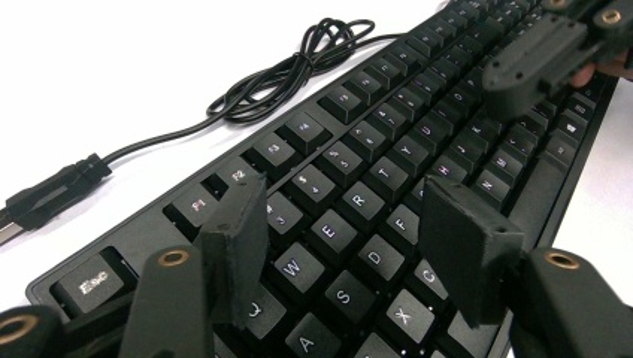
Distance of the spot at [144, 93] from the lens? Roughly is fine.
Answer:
17 centimetres
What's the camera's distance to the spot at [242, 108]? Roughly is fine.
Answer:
16 centimetres
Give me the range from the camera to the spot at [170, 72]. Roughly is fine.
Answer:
18 centimetres
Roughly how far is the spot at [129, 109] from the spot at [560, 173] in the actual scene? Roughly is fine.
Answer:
22 centimetres
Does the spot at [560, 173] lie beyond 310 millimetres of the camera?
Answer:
No
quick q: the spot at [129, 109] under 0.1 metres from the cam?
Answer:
No
